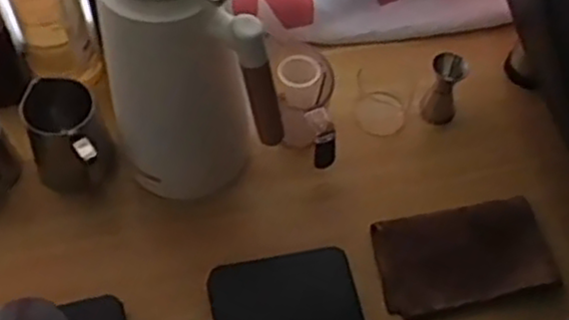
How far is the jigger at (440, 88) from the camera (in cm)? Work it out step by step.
Edge pixels: (453, 52), (432, 125)
True span ≈ 7.9 cm
Span in pixels = √((453 − 432)² + (125 − 52)²) = 76 px
Focal length ≈ 750 px
Depth = focal length × true span ÷ span in pixels = 750 × 7.9 ÷ 76 = 78.0 cm
